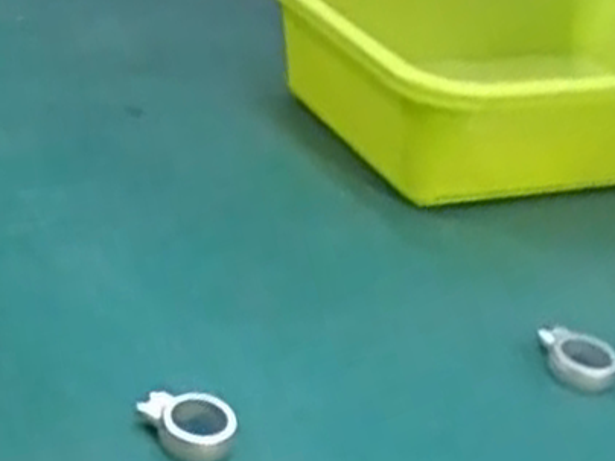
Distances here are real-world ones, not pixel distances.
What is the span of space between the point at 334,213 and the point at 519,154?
0.298 feet

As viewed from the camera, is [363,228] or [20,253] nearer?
[20,253]

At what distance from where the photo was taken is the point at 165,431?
40.2cm

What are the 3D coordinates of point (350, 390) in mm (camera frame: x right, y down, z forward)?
(16, 59, 453)

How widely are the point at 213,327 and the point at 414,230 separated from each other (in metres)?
0.146

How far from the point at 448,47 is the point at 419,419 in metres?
0.367

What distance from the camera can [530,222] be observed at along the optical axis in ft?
1.966

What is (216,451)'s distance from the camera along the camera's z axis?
40.2cm

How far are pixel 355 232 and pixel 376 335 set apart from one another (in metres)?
0.091

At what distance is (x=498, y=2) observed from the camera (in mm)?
739

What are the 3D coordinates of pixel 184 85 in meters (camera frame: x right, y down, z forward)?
(-0.068, -0.080, 0.652)

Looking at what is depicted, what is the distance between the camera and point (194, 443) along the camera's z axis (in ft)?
1.314

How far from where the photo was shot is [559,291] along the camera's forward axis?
546 millimetres

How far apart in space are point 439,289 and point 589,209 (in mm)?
127

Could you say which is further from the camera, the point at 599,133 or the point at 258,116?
the point at 258,116

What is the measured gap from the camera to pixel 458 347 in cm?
48.7

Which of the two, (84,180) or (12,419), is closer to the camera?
(12,419)

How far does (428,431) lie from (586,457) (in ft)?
0.189

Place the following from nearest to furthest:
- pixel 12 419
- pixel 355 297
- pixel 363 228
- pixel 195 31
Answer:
pixel 12 419
pixel 355 297
pixel 363 228
pixel 195 31

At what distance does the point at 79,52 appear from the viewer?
63.6 cm

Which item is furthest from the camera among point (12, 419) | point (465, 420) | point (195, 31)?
point (195, 31)

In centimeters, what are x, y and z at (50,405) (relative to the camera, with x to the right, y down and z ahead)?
(-8.8, 6.0, 40.4)

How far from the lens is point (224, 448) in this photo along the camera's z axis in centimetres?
40.4
